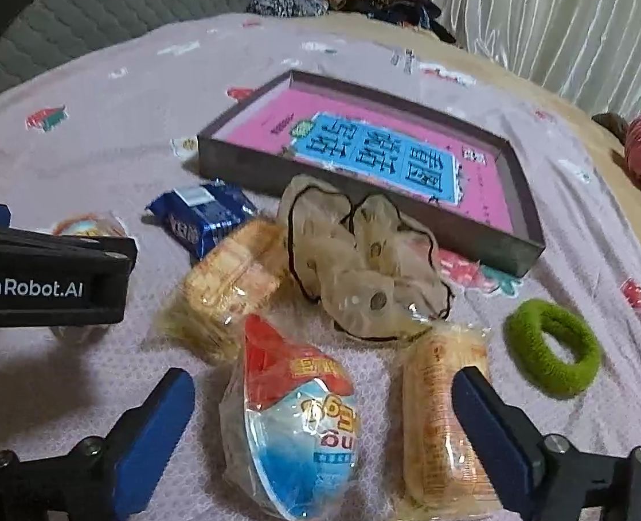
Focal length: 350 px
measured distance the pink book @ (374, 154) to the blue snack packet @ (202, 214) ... 0.201 metres
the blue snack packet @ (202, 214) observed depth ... 0.207 metres
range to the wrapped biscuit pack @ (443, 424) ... 0.127 metres
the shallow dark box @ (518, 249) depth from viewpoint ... 0.249 metres
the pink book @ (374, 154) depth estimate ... 0.342 metres
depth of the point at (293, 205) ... 0.168 metres
